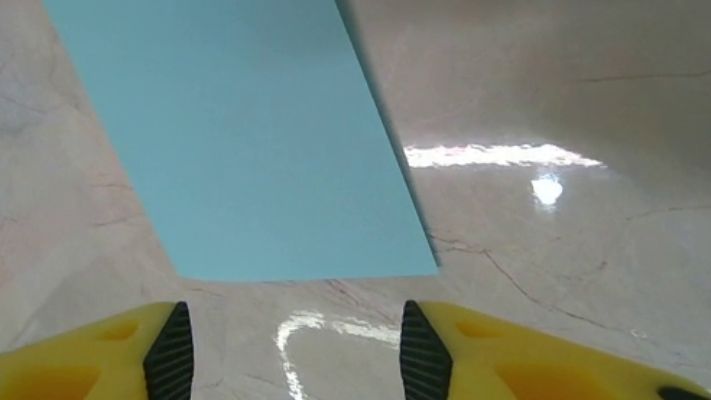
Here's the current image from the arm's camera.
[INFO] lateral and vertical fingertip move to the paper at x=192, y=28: Left: 0.03 meters, up: 0.03 meters.
